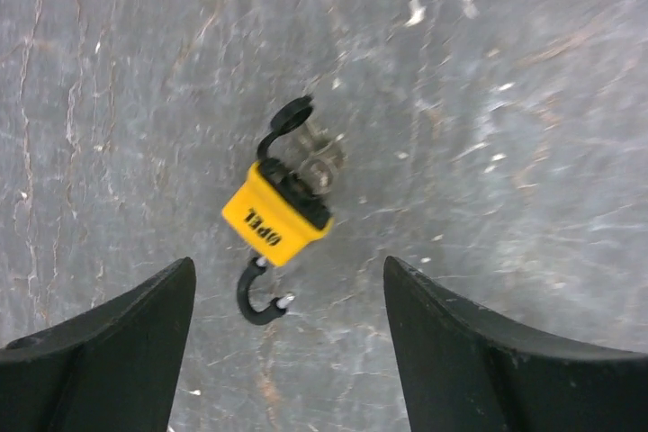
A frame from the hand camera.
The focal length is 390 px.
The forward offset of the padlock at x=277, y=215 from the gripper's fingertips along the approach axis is 4.1 cm.
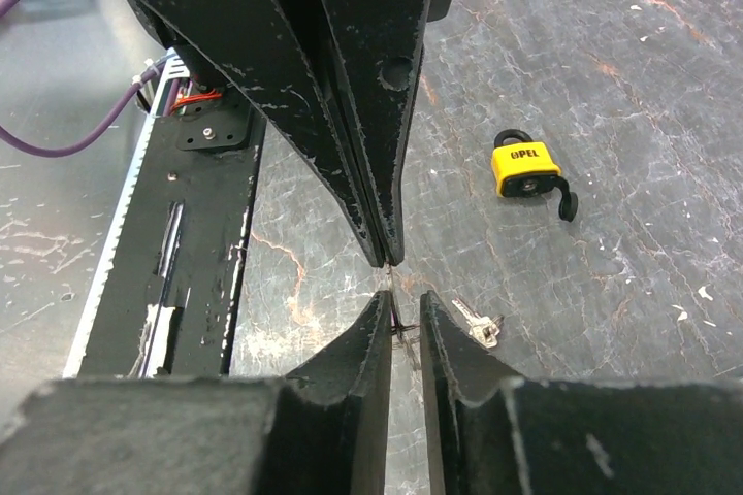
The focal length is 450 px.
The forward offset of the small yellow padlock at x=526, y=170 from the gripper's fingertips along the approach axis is 18.5 cm.
